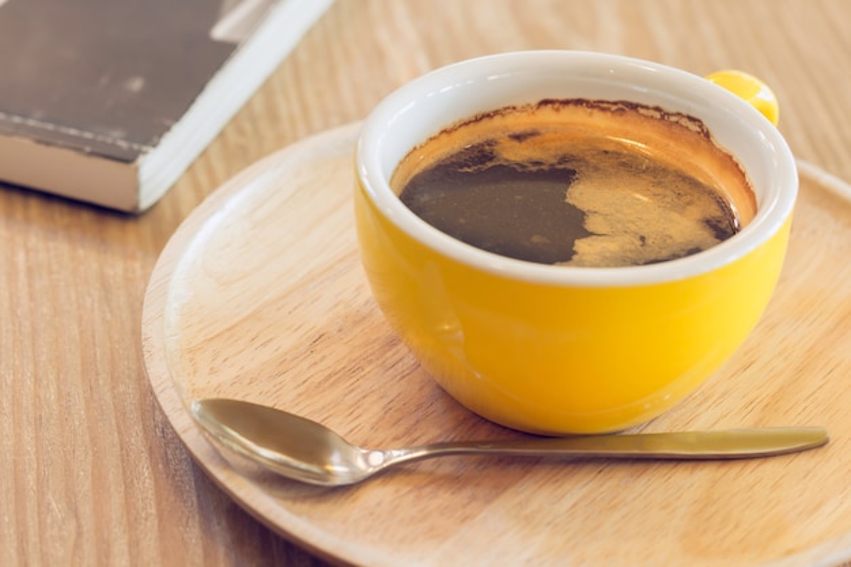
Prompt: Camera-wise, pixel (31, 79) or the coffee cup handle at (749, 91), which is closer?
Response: coffee cup handle at (749, 91)

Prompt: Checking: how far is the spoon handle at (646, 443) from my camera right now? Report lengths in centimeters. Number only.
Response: 35.9

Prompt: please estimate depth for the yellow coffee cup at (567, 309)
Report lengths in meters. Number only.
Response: 0.330

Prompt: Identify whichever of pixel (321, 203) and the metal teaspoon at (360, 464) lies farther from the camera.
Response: pixel (321, 203)

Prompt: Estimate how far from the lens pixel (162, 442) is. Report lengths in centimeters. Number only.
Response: 37.4

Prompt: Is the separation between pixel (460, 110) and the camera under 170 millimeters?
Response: no

